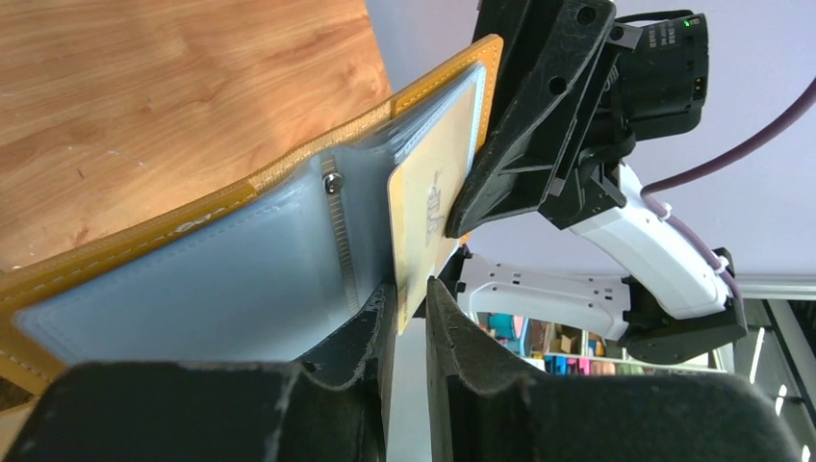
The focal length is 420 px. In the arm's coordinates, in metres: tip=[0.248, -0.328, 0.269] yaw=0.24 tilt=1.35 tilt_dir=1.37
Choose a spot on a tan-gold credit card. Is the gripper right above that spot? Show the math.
Tan-gold credit card: at (430, 183)
Where the gripper would land: (57, 291)
Gap right in the picture ≈ -0.017 m (measured in the arm's xy plane; from this camera angle, the point appears right of the landing spot)
Gap up in the picture ≈ 0.030 m
Picture right, in the arm's axes = (cos(yaw), sin(yaw)) = (cos(0.24), sin(0.24)) = (0.971, 0.238)
Picture up, in the arm's axes = (-sin(yaw), cos(yaw)) = (-0.238, 0.971)
Move = gap right × picture right + gap up × picture up = -0.017 × (0.971, 0.238) + 0.030 × (-0.238, 0.971) = (-0.024, 0.025) m
Target = tip + move = (0.248, -0.328) + (-0.024, 0.025) = (0.224, -0.303) m
Distance to move = √((-0.024)² + 0.025²) = 0.035 m
Lined up (within 0.02 m)? 0.035 ≥ 0.02, so no
